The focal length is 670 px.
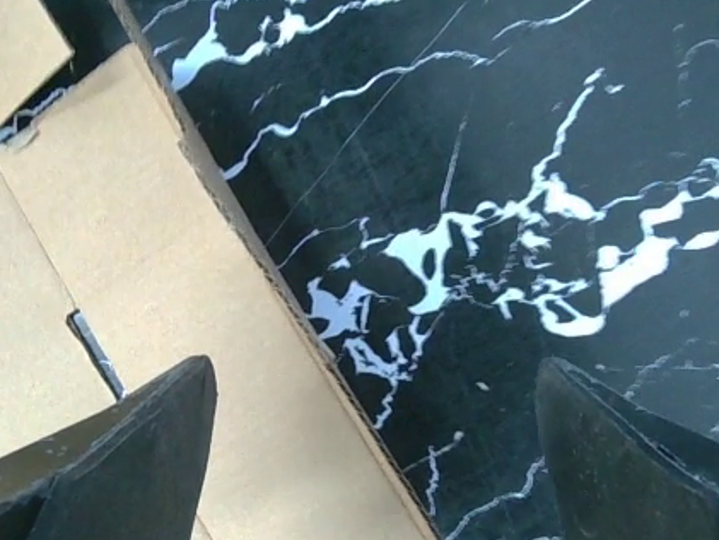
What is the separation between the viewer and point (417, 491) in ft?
0.690

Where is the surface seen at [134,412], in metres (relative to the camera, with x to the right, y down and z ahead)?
(-0.036, 0.023, 0.108)

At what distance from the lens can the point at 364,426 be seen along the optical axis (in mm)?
211

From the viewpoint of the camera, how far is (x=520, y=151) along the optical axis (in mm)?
223

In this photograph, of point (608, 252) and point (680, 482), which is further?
point (608, 252)

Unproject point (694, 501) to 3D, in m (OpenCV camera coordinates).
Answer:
(0.037, 0.026, 0.072)

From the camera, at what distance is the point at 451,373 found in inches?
8.46

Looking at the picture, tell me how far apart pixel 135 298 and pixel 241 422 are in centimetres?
5.3

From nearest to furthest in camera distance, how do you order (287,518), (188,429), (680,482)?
(680,482), (188,429), (287,518)

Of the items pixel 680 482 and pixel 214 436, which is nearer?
pixel 680 482

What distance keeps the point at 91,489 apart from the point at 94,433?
0.048 ft

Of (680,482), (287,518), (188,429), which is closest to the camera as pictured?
(680,482)

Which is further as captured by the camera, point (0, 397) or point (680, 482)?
point (0, 397)

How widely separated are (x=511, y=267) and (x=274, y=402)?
0.089 metres

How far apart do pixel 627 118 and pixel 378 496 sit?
0.150 metres

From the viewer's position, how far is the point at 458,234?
220mm

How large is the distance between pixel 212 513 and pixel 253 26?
16.1cm

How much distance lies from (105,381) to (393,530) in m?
0.104

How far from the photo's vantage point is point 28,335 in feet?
0.715

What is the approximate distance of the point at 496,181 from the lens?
0.222m

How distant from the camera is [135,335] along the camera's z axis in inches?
8.56

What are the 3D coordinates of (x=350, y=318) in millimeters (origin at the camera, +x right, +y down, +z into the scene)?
(-3, 16, 217)

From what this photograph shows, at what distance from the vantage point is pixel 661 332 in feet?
0.707
